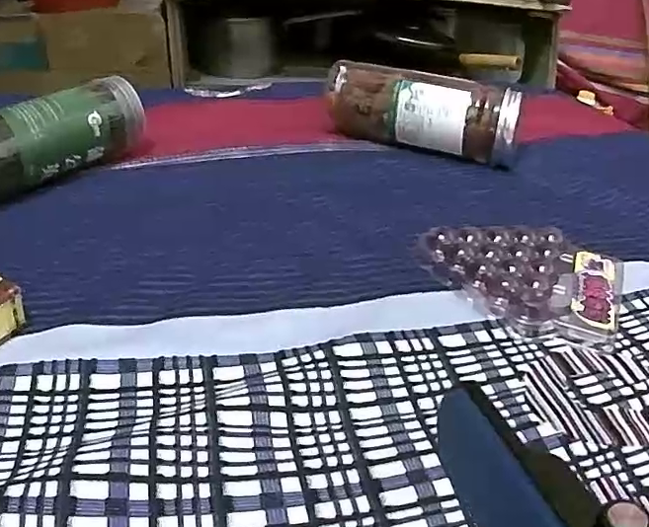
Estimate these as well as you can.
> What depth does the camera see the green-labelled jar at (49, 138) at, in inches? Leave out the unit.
13.9
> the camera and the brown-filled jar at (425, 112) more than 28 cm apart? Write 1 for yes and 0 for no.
1
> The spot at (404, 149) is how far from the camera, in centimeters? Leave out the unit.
45.4
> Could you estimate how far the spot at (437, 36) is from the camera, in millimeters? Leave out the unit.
1128
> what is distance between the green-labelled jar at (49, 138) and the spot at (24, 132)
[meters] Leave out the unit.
0.018
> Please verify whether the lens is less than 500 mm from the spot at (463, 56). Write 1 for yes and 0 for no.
0
